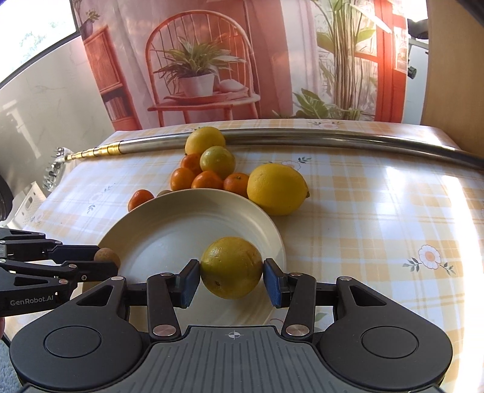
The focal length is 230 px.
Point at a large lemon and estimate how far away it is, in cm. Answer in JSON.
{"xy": [202, 138], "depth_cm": 31.5}
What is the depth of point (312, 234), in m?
0.216
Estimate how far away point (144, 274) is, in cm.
21.2
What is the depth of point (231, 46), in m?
0.577
